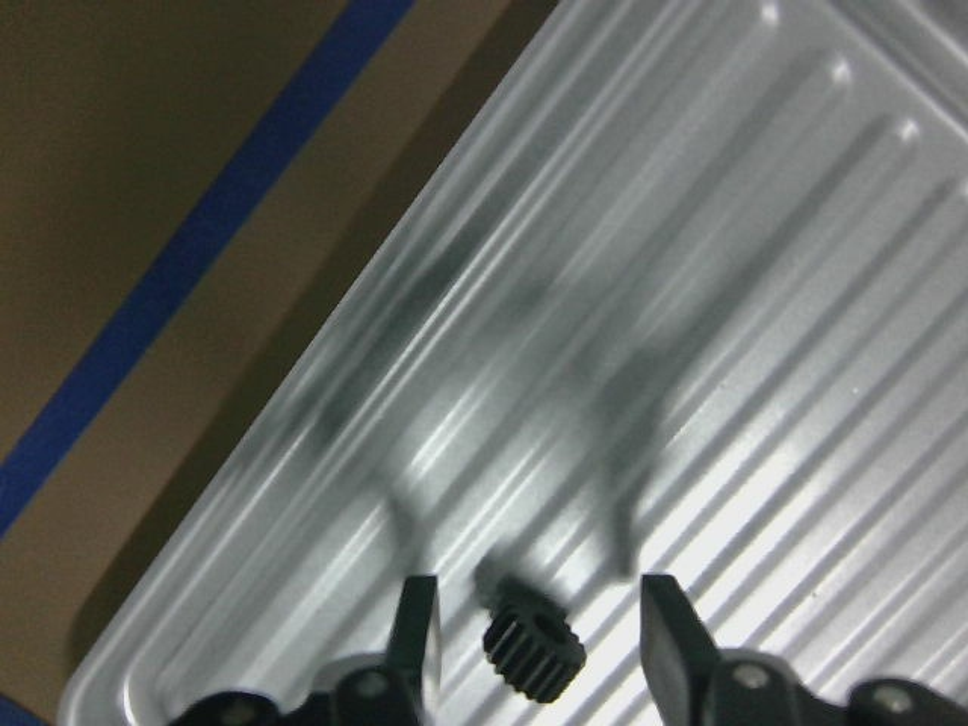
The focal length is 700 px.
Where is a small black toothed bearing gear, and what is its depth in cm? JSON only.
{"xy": [533, 646], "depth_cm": 14.9}
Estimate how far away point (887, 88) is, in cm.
14.1
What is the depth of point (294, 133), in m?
0.144
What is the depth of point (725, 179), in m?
0.145
